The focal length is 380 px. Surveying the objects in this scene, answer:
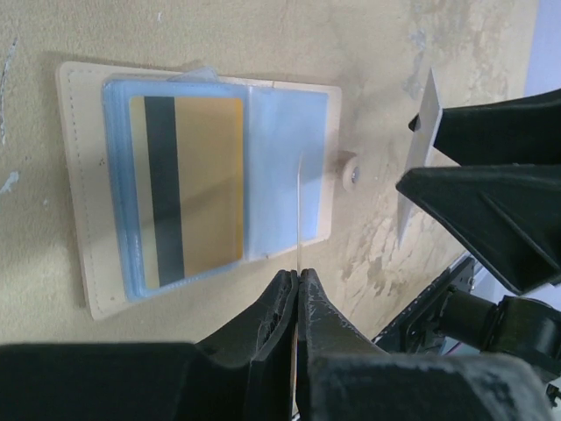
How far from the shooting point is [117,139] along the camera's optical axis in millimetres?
160

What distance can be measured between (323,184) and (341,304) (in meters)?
0.117

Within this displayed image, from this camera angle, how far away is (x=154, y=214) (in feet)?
0.599

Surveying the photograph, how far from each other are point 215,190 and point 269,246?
58 mm

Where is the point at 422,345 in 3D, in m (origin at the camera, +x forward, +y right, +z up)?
(0.451, 0.177, -0.168)

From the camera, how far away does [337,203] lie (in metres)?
0.282

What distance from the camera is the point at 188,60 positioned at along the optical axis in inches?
6.97

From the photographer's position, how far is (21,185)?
0.145m

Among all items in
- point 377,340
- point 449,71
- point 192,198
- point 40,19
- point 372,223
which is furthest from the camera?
point 377,340

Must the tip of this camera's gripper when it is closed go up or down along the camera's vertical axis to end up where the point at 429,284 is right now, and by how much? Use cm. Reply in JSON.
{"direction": "down", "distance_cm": 6.7}

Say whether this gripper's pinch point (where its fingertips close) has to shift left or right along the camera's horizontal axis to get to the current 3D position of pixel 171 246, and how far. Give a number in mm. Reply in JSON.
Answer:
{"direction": "left", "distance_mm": 61}

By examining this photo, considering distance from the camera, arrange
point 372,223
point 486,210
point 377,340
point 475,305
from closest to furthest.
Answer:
point 486,210, point 372,223, point 377,340, point 475,305

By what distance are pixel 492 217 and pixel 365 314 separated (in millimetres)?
219

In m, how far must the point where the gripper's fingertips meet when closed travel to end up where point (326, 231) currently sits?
0.134

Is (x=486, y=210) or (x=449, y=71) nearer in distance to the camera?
(x=486, y=210)

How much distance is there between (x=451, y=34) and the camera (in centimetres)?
34.0

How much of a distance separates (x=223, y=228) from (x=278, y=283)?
0.306 ft

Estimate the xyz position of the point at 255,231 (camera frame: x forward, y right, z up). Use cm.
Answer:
(22.7, -1.4, -1.2)

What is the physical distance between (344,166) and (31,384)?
25.7 cm

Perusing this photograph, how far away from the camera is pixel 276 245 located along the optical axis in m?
0.245

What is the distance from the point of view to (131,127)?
0.535ft

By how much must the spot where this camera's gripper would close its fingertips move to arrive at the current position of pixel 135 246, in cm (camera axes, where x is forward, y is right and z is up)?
(3.1, -7.3, 1.0)

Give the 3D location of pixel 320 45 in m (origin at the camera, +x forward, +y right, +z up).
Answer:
(0.230, 0.025, 0.101)

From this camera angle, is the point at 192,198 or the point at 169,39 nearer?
the point at 169,39

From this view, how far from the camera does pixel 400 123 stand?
0.316 metres

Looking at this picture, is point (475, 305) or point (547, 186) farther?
point (475, 305)

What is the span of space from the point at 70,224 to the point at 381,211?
244 mm
